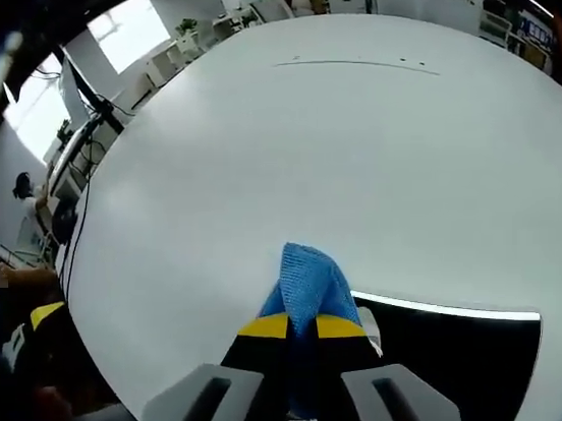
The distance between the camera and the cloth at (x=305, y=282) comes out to 10.6 centimetres.
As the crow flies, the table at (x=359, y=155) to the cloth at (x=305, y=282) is 14.0 centimetres.
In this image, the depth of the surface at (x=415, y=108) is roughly 20.7 centimetres.
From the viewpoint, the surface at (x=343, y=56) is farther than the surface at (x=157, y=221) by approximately 10.0 centimetres.
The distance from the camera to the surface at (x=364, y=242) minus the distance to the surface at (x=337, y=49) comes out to -20.5 centimetres.
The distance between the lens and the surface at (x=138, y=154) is 34.3 centimetres.
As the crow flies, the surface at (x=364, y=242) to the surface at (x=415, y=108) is 19.6 centimetres.
